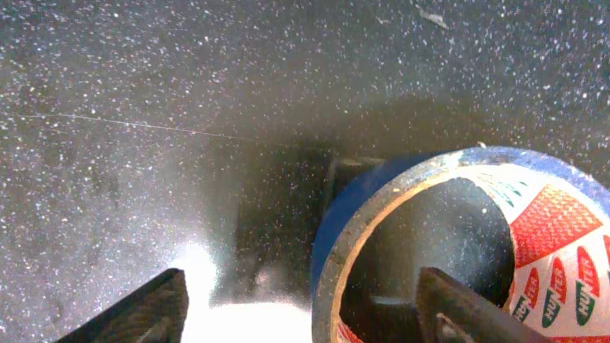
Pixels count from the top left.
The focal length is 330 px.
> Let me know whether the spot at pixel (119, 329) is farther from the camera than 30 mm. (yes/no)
yes
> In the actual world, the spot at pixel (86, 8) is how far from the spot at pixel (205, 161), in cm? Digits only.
8.4
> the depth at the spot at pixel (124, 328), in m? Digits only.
0.065
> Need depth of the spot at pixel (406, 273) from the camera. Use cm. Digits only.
13.5
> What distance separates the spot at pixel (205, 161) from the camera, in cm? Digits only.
13.8
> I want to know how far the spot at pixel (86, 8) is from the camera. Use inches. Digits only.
5.5
